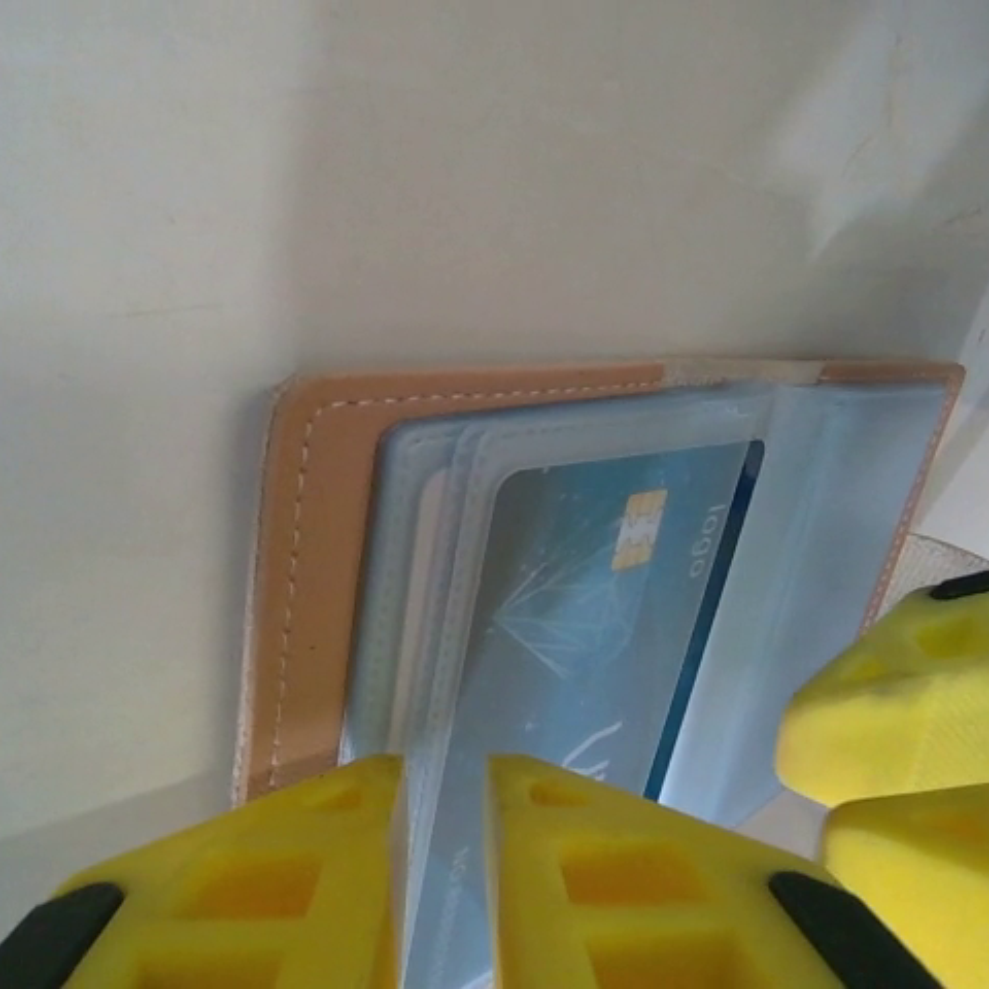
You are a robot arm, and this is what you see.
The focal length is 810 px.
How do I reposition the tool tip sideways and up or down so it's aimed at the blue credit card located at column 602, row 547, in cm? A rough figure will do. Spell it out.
right two centimetres, up two centimetres
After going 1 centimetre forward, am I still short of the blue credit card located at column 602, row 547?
yes
